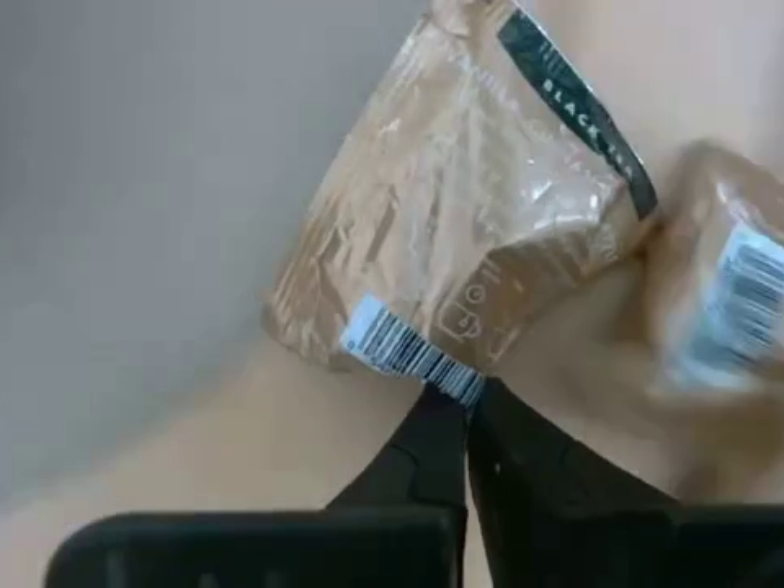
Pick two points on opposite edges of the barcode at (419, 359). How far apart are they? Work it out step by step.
Physical span ~ 2.7 cm
Edges: (350, 318), (478, 395)
Span in pixels = sqrt((478 - 350)**2 + (395 - 318)**2) = 149 px
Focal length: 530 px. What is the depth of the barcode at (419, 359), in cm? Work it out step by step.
Depth = focal length * physical span / span in pixels = 530 * 2.7 / 149 = 9.6 cm
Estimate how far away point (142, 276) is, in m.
0.104
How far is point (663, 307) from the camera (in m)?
0.100
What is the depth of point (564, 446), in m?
0.073
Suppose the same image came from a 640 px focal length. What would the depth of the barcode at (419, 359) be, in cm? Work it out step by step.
Depth = focal length * physical span / span in pixels = 640 * 2.7 / 149 = 11.6 cm
